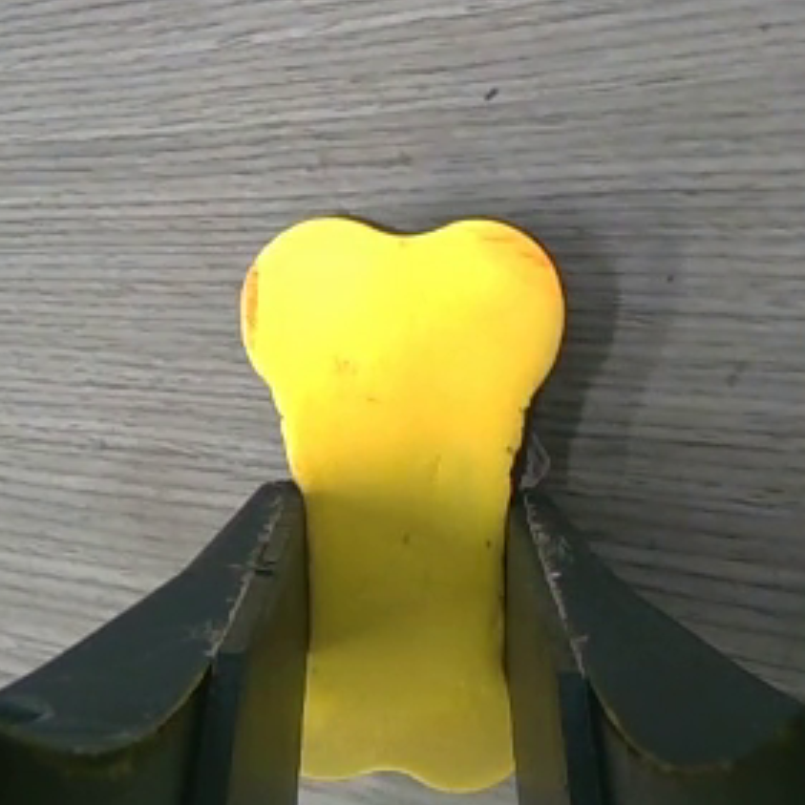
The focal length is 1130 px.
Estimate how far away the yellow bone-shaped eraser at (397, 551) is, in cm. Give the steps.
Physical size ~ 6.6 cm
Edge pixels: (393, 768), (403, 235)
Size in pixels = sqrt((403 - 393)**2 + (768 - 235)**2) = 533 px
Depth = focal length * physical size / size in pixels = 1130 * 6.6 / 533 = 14.0 cm
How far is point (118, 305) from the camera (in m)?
0.193
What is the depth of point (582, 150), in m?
0.152
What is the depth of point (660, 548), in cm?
14.6
